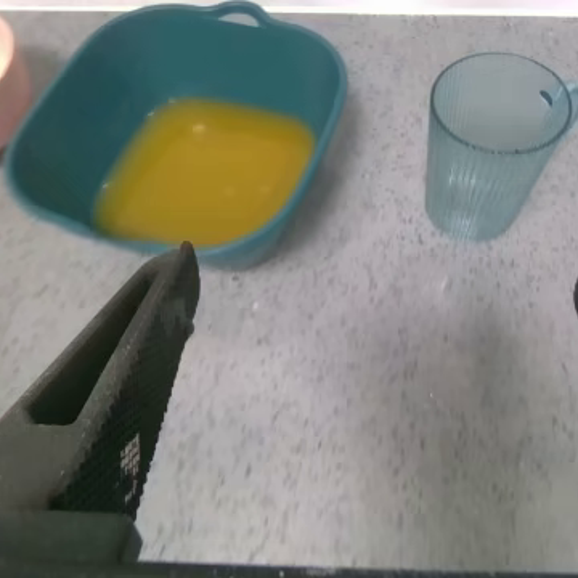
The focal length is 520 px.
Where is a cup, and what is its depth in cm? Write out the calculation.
Location: (504, 106)
Edges: (431, 219), (531, 60)
Size in pixels = sqrt((531 - 431)^2 + (219 - 60)^2) = 188 px
True size ≈ 12.3 cm
Depth = focal length * true size / size in pixels = 520 * 12.3 / 188 = 34.0 cm
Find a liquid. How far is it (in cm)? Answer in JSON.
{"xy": [212, 161], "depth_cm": 44.2}
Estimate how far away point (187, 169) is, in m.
0.44
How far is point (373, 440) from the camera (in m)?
0.34
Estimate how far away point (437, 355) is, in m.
0.36
